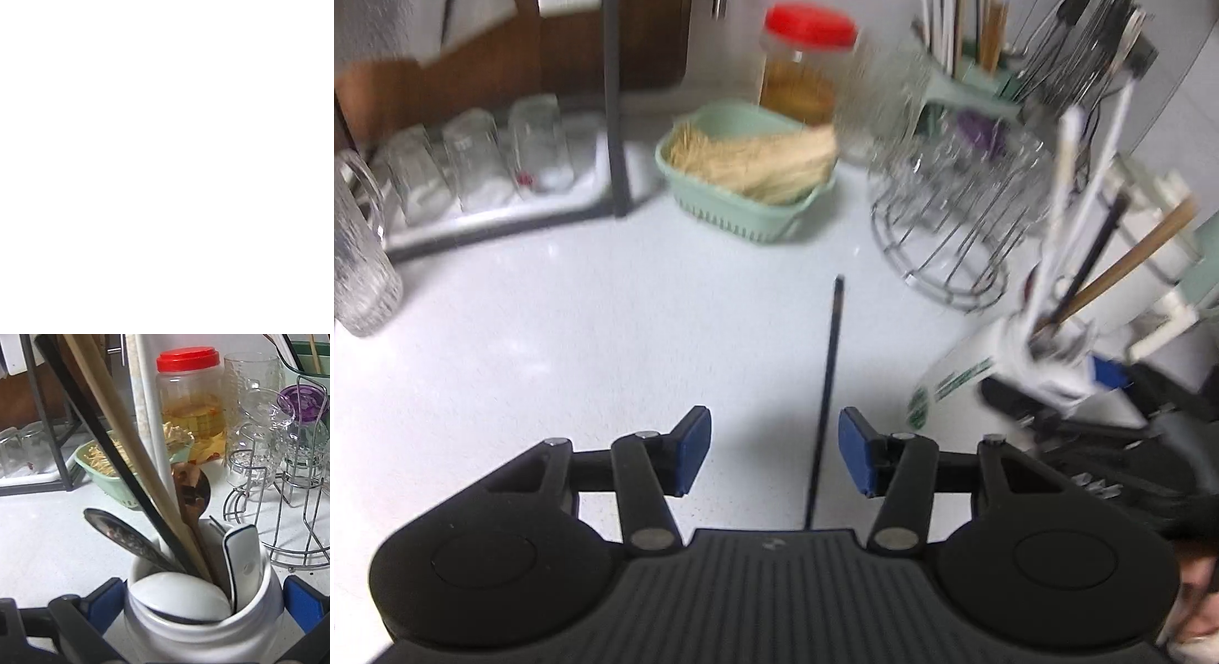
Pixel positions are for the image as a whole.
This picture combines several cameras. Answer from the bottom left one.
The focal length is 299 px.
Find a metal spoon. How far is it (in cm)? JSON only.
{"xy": [121, 536], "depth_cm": 11.5}
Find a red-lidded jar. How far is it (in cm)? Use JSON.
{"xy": [190, 394], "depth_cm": 39.8}
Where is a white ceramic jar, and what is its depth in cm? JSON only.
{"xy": [198, 624], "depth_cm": 10.3}
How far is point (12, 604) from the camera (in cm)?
7.5
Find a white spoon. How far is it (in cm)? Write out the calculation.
Pixel: (178, 596)
Endpoints: (133, 586), (230, 610)
Apparent span = sqrt((230 - 133)^2 + (610 - 586)^2) = 100 px
Physical span: about 3.8 cm
Distance from the camera = focal length * physical span / apparent span = 299 * 3.8 / 100 = 11.4 cm
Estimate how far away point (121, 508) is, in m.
0.381
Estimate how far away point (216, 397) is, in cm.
41.3
